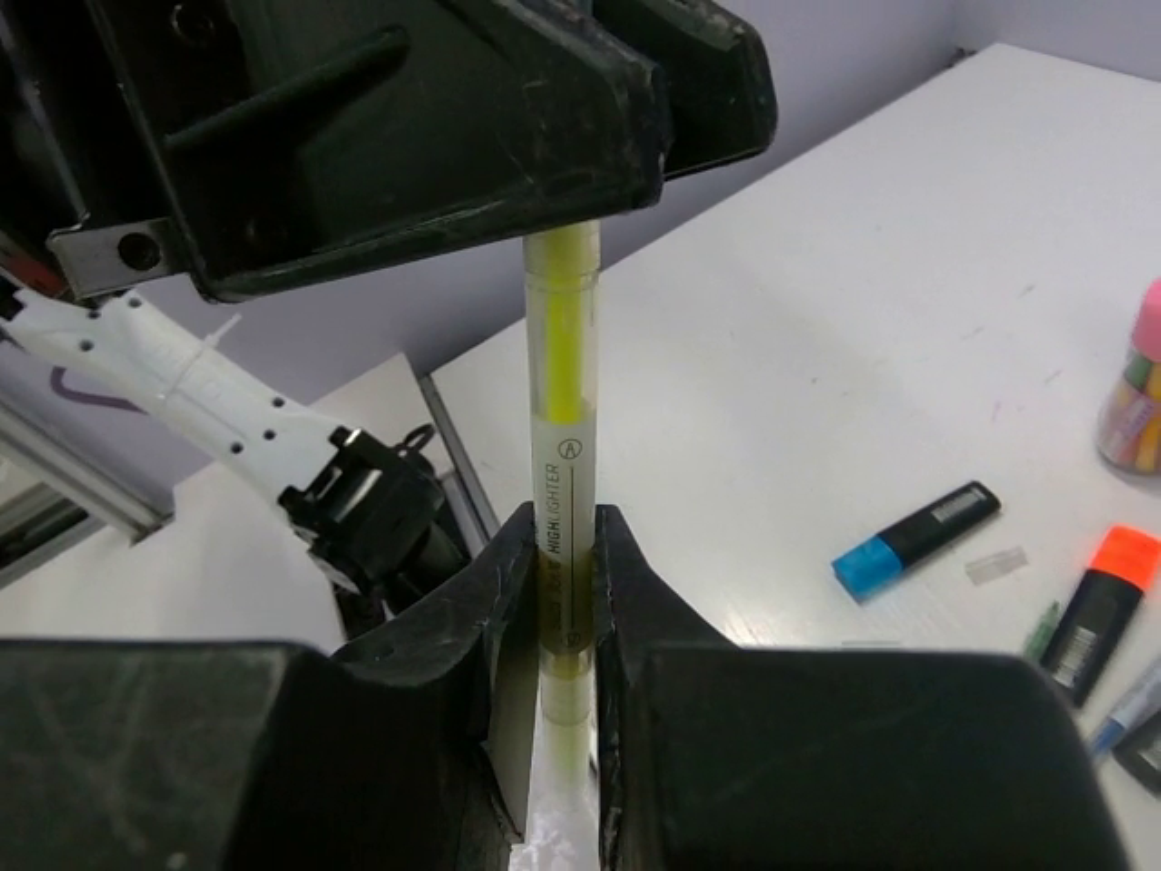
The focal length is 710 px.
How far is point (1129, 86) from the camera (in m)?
0.636
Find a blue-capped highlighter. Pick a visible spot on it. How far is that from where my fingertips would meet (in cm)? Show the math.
Where the fingertips would meet: at (568, 521), depth: about 14.9 cm
Blue-capped highlighter: at (864, 570), depth: about 42.0 cm
Ahead = object depth - fingertip depth = 42.0 - 14.9 = 27.1 cm
Right of the fingertips: about 16.4 cm
Down from the fingertips: about 6.4 cm
Total distance = sqrt(ahead^2 + right^2 + down^2) = sqrt(27.1^2 + 16.4^2 + 6.4^2) = 32.3 cm
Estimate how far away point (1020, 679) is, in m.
0.033
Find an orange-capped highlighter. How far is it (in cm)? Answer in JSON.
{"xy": [1121, 570], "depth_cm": 37.1}
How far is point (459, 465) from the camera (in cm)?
60.9
